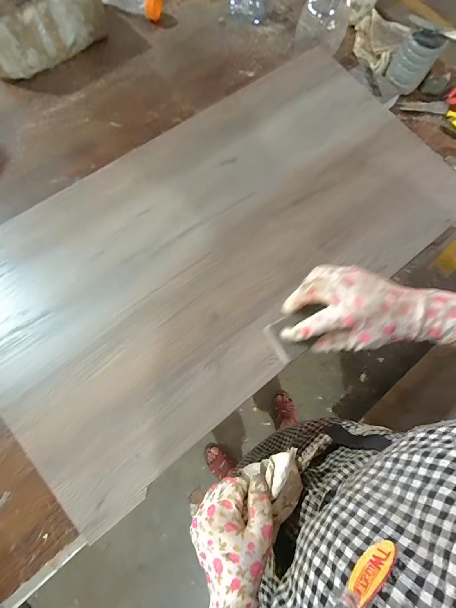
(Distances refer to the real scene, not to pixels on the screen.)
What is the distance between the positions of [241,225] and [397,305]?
225 mm

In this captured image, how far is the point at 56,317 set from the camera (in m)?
0.33

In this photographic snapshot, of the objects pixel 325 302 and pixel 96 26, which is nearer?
pixel 325 302

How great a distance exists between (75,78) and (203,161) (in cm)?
36.9

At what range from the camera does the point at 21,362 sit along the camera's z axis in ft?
0.99

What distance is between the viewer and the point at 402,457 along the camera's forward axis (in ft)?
0.71

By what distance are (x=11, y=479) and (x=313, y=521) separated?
383mm

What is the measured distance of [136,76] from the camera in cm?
59.2

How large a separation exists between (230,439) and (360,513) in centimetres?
98.7

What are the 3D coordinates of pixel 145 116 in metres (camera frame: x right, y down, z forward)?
(-0.155, -0.324, 0.565)

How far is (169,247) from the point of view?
39.1 cm

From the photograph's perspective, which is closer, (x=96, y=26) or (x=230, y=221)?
(x=230, y=221)

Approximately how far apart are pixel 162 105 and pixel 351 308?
0.52 metres

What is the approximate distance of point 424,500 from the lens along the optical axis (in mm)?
173

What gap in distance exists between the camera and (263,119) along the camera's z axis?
0.49 meters

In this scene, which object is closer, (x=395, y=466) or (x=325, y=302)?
(x=395, y=466)

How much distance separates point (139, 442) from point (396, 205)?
0.49m

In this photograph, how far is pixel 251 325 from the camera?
1.177ft

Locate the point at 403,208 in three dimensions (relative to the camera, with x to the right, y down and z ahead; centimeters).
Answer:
(25.9, -13.1, 46.5)

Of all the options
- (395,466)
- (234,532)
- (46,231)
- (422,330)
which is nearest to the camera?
(395,466)

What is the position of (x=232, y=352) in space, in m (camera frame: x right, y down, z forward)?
(0.004, 0.067, 0.344)

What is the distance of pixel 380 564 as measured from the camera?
150 millimetres

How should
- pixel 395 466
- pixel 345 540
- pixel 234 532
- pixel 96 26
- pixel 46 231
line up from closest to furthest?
pixel 345 540, pixel 395 466, pixel 234 532, pixel 46 231, pixel 96 26
